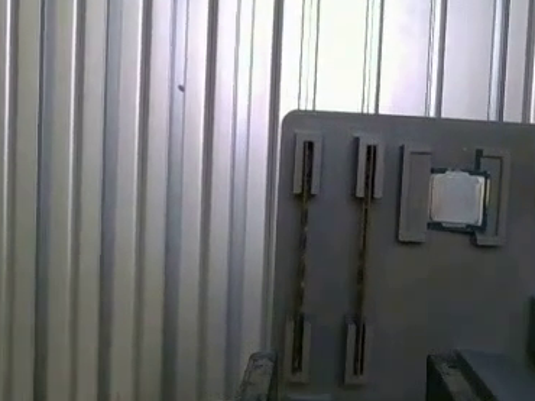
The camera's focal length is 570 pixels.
Suppose a camera move to centre the grey plastic holder tray at [427, 314] is too small. Which side of centre will the grey plastic holder tray at [427, 314] still be on, right or left?
Answer: Right
To blur out the part of the grey plastic holder tray at [427, 314] for privacy, which half of the image can stay sharp, left or right?
Answer: Left
Suppose the image is cut in two down the middle and only the right piece is saved. Is the small square silver processor chip at [457, 199] in the saved piece?
Answer: Yes
